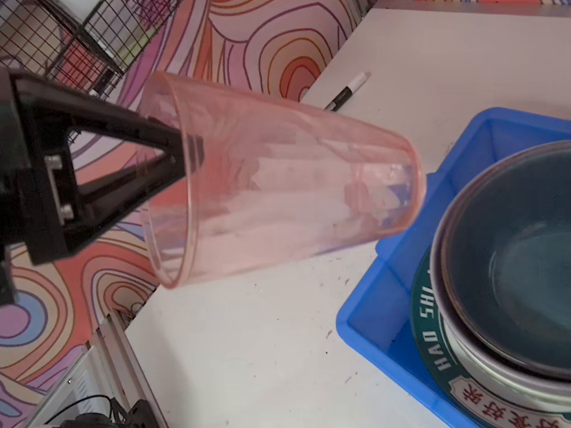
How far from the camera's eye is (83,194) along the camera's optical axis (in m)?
0.18

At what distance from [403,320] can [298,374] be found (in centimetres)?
13.8

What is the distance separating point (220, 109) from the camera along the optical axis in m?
0.15

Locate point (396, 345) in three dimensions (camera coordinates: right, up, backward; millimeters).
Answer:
(115, -130, -378)

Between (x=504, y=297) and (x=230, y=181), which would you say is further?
(x=504, y=297)

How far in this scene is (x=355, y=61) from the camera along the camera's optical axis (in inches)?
26.52

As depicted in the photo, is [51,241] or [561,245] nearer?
[51,241]

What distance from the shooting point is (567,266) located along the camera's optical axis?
10.34 inches

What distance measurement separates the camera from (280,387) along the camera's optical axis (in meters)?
0.43

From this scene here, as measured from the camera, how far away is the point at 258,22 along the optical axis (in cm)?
67.8

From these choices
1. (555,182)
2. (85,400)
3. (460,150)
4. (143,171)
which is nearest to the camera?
(143,171)

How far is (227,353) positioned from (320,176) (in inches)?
15.52

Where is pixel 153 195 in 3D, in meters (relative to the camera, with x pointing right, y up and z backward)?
(-0.066, 0.007, -0.191)

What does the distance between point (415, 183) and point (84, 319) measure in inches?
26.12

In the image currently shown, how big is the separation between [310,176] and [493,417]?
0.24m

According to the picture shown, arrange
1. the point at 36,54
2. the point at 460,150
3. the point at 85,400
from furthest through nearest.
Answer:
the point at 85,400 > the point at 36,54 > the point at 460,150

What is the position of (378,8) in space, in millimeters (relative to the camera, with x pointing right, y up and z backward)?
(169, 342, -716)

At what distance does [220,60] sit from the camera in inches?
26.16

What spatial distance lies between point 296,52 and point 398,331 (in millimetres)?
543

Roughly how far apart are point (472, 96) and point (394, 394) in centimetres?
36.7

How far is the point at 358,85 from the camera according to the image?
2.054 feet

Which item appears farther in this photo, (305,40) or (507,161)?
(305,40)

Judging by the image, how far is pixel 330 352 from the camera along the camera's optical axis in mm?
421
